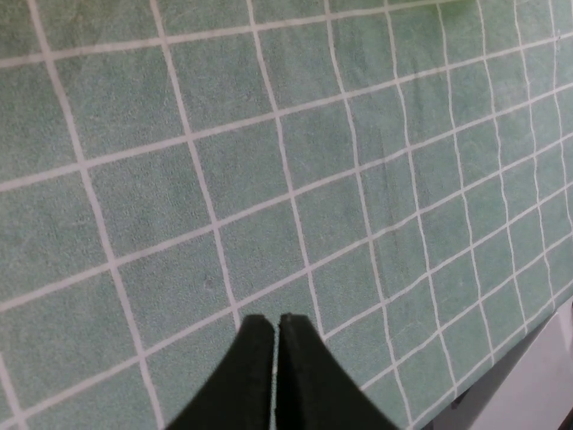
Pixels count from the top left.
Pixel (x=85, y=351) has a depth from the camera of 20.2 centimetres.
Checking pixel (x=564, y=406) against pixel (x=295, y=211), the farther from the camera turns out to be pixel (x=564, y=406).
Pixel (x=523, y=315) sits 41.0 centimetres from the camera.
